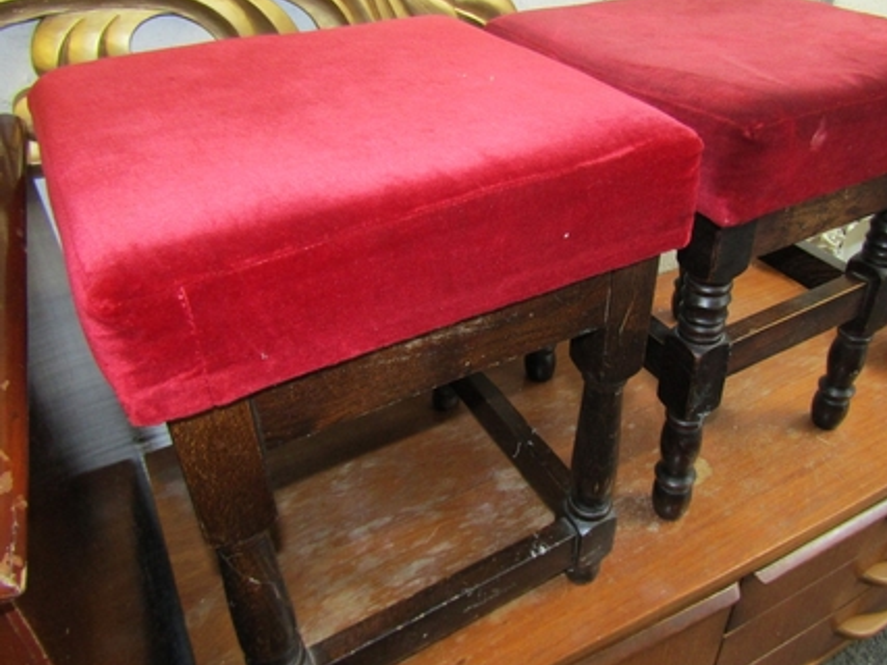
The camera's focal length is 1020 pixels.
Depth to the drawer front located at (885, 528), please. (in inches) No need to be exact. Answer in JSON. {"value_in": 39}
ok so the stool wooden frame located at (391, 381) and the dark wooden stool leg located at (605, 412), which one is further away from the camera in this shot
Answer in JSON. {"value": "dark wooden stool leg"}
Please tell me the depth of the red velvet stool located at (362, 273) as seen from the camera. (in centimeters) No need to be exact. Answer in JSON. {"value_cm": 57}
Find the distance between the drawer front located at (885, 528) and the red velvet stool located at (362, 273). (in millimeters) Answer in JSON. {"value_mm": 651}
